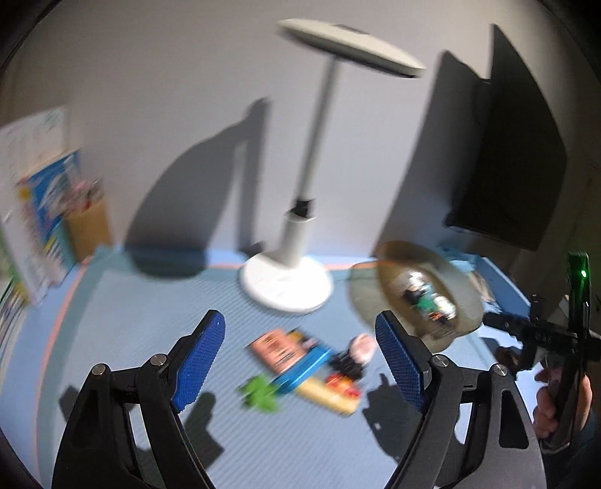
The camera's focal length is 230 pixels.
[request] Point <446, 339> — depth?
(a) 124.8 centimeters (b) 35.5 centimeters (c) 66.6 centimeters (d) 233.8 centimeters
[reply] b
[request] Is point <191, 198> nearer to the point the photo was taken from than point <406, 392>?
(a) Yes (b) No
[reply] b
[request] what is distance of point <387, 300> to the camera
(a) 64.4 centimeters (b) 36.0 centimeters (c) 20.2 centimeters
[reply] b
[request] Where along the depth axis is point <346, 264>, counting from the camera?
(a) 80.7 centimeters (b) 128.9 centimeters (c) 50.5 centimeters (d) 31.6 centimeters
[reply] c
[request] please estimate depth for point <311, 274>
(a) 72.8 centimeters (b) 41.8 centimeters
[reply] b
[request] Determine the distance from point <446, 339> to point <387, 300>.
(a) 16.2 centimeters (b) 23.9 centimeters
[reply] a
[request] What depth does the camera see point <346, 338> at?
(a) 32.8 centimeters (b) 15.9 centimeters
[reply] a
